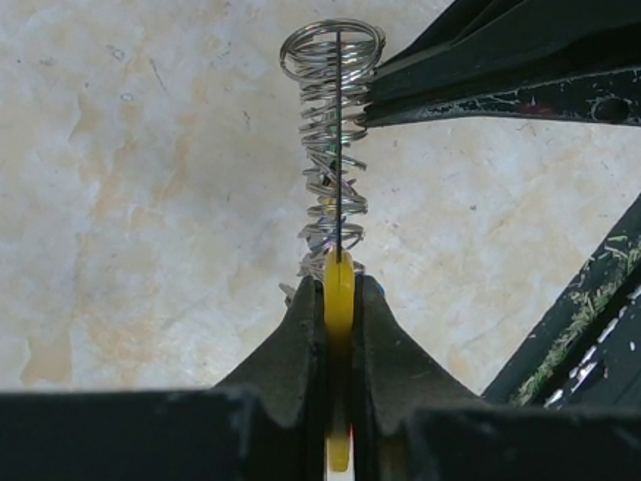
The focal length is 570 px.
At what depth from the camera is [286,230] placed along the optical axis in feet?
1.151

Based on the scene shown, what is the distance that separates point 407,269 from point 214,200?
4.96 inches

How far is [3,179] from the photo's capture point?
1.089ft

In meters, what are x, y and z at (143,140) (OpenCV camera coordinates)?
(-0.103, -0.058, 0.333)

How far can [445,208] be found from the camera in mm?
355

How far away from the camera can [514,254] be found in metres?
0.365

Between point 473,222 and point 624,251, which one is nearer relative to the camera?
point 473,222

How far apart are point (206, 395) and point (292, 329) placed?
2.98 inches

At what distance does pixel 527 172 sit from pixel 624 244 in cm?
9.6

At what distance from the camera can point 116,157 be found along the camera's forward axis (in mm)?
334

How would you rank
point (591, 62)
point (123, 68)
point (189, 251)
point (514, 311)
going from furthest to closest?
point (514, 311), point (189, 251), point (123, 68), point (591, 62)

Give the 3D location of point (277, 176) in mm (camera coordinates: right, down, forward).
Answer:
(-25, -38, 343)

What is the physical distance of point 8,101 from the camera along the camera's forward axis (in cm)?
32.3

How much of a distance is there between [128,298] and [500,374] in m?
0.251

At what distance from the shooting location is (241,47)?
12.83 inches

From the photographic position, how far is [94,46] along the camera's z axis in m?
0.320

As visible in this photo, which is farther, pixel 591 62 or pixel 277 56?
pixel 277 56

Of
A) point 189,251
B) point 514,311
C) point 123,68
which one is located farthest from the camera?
point 514,311

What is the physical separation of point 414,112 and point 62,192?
0.784ft

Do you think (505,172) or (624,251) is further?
(624,251)

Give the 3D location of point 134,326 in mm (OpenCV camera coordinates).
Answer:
(-114, 52, 356)

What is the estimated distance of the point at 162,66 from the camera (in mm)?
325

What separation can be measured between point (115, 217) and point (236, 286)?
0.271ft
